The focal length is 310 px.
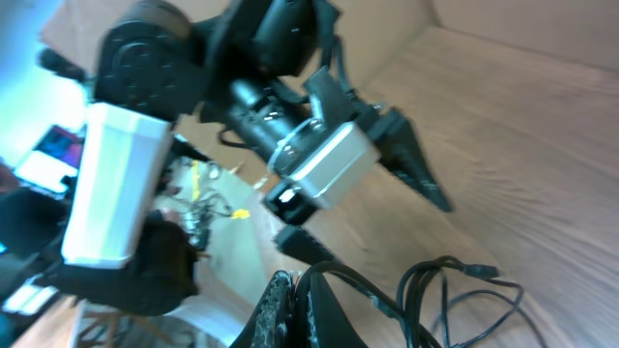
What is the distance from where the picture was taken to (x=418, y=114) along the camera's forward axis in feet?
2.548

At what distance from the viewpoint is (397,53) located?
970 millimetres

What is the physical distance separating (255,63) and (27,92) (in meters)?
3.287

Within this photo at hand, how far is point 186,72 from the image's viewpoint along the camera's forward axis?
0.208 metres

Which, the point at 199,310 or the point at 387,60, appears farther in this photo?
the point at 387,60

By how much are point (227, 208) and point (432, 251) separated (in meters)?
2.294

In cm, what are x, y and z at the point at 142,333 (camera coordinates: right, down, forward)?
(-124.8, 122.2, 236.3)

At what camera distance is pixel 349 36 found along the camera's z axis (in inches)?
35.28

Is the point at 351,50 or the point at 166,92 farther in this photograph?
the point at 351,50

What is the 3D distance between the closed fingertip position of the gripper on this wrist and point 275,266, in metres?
0.742

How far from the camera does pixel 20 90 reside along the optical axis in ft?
8.317

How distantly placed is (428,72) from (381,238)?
47.5 cm

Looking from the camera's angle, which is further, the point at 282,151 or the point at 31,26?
the point at 31,26

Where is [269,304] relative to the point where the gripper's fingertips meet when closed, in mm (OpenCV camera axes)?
(-9, -4, -22)

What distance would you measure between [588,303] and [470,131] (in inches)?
14.12

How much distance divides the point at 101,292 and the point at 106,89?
216mm

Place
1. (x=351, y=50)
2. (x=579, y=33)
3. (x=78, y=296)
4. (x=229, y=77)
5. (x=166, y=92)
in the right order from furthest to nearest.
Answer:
1. (x=351, y=50)
2. (x=579, y=33)
3. (x=78, y=296)
4. (x=229, y=77)
5. (x=166, y=92)

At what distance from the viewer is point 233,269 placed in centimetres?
219.1

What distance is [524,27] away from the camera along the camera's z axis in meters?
0.642

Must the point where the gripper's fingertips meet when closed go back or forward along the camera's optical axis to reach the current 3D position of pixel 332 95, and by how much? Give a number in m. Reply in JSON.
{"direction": "forward", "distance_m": 0.068}

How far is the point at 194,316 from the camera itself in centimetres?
40.6

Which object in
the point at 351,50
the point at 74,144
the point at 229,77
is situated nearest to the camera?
the point at 229,77

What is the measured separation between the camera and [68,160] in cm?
197.6

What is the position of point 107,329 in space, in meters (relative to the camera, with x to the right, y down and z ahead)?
(-1.429, 1.126, 2.229)

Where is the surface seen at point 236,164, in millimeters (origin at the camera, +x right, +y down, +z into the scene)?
(-221, -23, 985)

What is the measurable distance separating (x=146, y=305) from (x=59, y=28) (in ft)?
2.165

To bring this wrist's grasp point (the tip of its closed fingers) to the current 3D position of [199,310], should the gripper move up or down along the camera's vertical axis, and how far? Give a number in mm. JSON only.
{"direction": "down", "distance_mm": 144}
